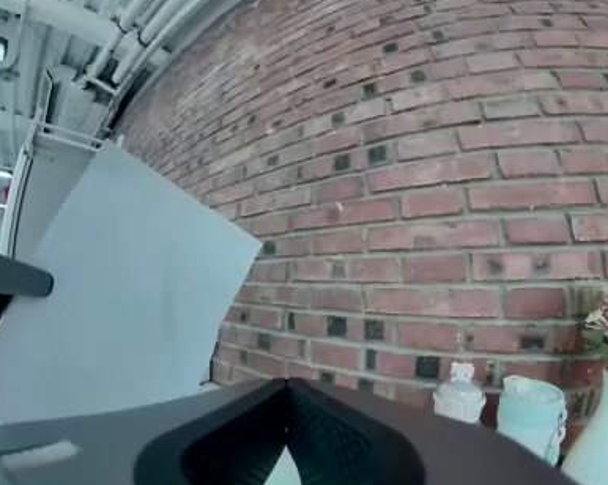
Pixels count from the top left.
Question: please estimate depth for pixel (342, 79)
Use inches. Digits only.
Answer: 20.9

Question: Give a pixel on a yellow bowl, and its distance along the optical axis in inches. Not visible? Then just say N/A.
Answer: N/A

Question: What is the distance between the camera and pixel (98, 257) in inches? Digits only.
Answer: 6.2

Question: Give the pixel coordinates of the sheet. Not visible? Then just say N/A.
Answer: (120, 288)

